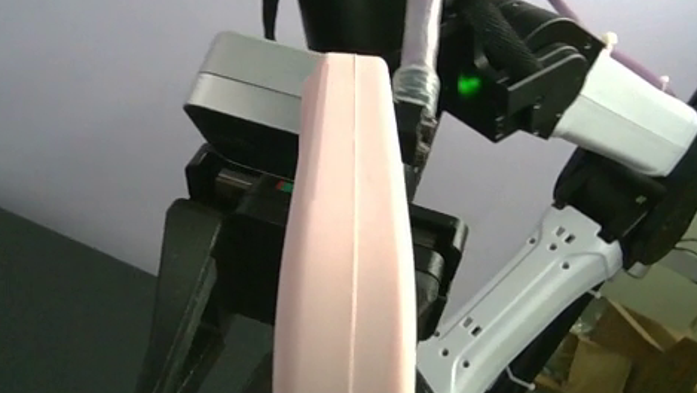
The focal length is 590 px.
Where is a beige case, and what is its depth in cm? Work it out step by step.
Position in the image: (347, 319)
Opposite edges: (278, 292), (415, 292)
Size in the image = 415 - 278 = 137 px
True size ≈ 1.6 cm
Distance = focal length · true size / size in the image = 590 · 1.6 / 137 = 6.9 cm
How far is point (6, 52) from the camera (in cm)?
69.7
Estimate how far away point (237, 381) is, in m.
0.606
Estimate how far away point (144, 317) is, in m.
0.628
